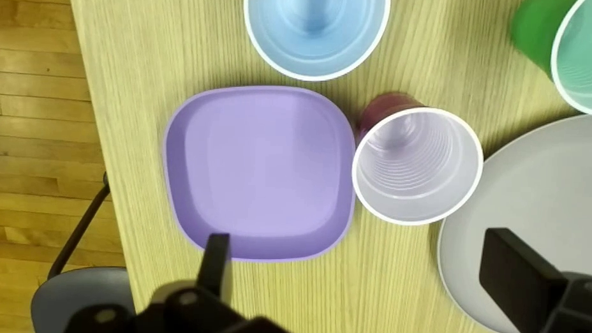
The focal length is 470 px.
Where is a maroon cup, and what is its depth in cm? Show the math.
Position in the image: (415, 170)
Opposite edges: (389, 221), (436, 108)
Span in the image = sqrt((436 - 389)^2 + (221 - 108)^2) = 122 px
True span: about 10.6 cm
Distance from the camera = focal length * true span / span in the image = 470 * 10.6 / 122 = 40.8 cm
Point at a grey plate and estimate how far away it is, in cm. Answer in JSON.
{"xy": [571, 209], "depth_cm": 46.1}
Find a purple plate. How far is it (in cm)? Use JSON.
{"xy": [259, 164], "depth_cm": 47.4}
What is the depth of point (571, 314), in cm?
10.2
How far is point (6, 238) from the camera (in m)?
1.540
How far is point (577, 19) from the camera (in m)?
0.384
